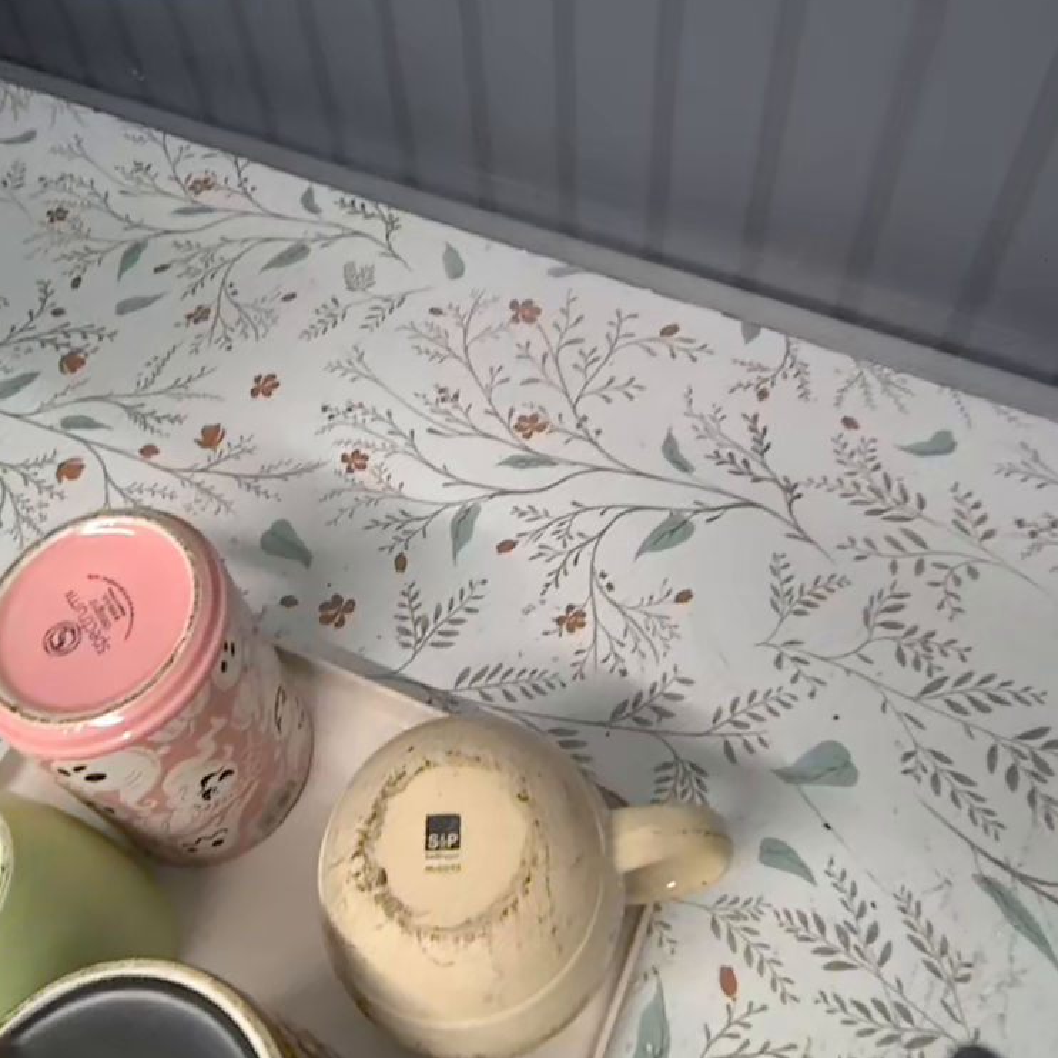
Prompt: What's your best estimate of how long the small pink-and-white cup @ (x=131, y=675) is?
Response: 5.1 inches

